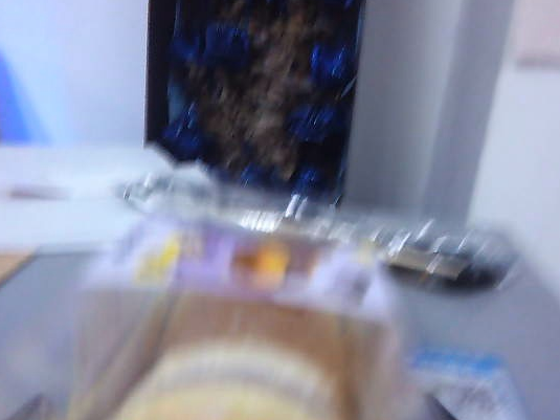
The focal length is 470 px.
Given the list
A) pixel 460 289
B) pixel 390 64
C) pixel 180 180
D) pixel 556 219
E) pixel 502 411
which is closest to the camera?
pixel 502 411

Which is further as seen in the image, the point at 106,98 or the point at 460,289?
the point at 106,98

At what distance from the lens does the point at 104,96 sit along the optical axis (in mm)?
638

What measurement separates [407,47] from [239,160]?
0.254 metres

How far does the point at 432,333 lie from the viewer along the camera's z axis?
19.7 cm

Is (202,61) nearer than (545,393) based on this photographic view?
No

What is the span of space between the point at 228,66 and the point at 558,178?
33.2 cm

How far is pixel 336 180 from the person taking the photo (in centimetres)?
49.1

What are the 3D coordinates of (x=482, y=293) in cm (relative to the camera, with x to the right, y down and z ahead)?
(9.9, 4.1, 23.3)

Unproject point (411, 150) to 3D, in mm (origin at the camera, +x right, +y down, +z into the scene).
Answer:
(169, -77, 611)

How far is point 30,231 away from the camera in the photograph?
250 mm

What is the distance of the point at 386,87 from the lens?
591 millimetres

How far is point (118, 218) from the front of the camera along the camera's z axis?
0.906 feet

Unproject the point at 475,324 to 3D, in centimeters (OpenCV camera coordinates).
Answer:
(8.5, 4.9, 20.7)

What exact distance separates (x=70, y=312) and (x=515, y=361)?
0.174 meters

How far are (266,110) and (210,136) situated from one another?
0.213ft

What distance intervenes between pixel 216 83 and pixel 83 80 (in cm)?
23.7

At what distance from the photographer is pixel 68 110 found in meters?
0.651

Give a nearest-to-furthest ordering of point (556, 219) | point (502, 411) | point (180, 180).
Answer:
point (502, 411), point (180, 180), point (556, 219)

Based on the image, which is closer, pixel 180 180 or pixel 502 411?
pixel 502 411

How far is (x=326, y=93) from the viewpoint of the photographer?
1.605ft

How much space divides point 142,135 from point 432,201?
0.389m

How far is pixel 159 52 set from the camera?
493 mm
